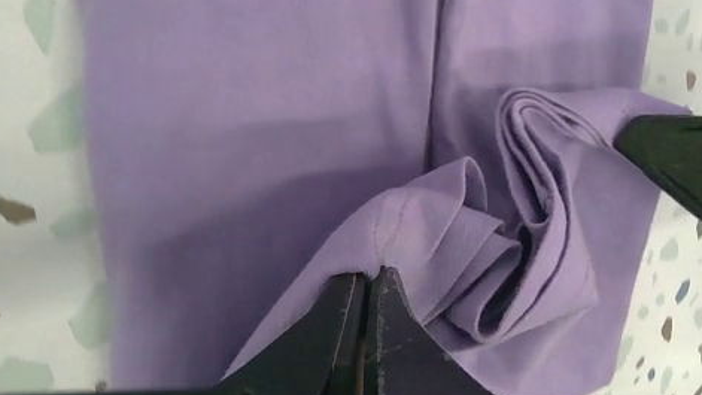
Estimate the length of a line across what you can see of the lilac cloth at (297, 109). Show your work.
Actual size ≈ 17.8 cm
Endpoints: (85, 109), (662, 109)
Size in the image = 662 - 85 = 577 px
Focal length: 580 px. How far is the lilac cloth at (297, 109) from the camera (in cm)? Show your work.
Depth = focal length * actual size / size in the image = 580 * 17.8 / 577 = 17.9 cm
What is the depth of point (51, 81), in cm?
14.7
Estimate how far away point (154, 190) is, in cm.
16.1
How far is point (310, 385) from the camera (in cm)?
7.5
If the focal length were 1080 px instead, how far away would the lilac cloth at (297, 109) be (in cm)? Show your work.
Depth = focal length * actual size / size in the image = 1080 * 17.8 / 577 = 33.3 cm
